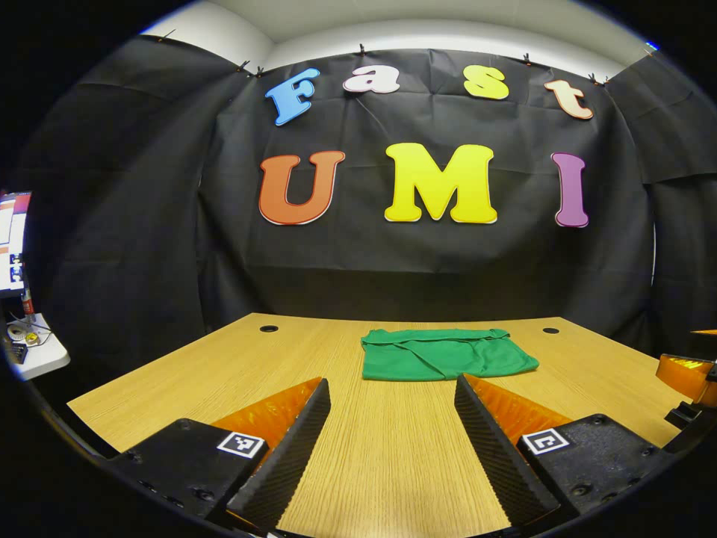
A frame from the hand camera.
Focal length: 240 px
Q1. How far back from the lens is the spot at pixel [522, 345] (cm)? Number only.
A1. 44

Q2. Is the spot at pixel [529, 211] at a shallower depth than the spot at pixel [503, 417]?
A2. Nope.

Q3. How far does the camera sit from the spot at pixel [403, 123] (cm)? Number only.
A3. 61

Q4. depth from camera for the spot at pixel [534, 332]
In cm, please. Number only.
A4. 51

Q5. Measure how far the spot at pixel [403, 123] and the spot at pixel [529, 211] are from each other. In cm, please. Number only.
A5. 51

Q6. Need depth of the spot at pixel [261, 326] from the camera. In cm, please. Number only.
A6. 66

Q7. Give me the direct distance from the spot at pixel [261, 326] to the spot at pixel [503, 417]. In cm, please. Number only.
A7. 69

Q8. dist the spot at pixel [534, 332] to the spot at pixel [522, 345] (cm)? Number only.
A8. 12

